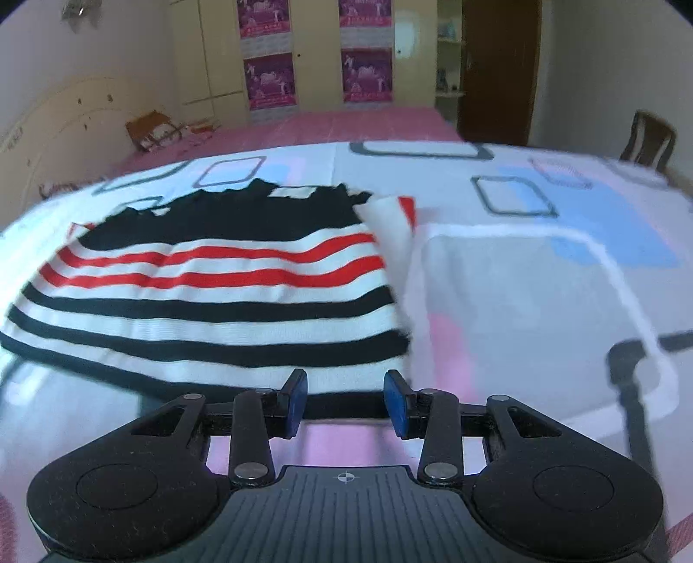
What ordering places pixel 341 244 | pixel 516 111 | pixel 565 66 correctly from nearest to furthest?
pixel 341 244, pixel 565 66, pixel 516 111

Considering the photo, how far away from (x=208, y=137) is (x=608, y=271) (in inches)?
87.57

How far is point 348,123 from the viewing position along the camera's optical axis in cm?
152.8

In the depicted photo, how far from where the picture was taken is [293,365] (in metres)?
0.205

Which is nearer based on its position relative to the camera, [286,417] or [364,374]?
[286,417]

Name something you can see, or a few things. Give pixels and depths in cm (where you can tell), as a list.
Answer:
- headboard (65,126)
- small striped sweater (217,299): 24.2 cm
- pillow (152,130): 159.1 cm
- wooden chair (650,139)
- bed sheet (542,282): 26.1 cm

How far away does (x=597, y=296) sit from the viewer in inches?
9.55

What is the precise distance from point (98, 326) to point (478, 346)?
1.057 ft

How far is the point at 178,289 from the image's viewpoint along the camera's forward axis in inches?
9.79

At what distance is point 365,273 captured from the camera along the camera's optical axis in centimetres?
24.5

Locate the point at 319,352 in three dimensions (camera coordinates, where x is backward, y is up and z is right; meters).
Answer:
(-0.211, -0.033, -0.018)

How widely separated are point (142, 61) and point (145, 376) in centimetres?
245.6

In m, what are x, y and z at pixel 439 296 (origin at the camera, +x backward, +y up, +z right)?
(-0.257, 0.004, 0.076)

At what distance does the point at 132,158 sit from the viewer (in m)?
1.491

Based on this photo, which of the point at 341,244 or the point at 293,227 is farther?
the point at 293,227

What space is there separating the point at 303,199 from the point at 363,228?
0.110m

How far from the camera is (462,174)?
431 millimetres

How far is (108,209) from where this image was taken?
44.8cm
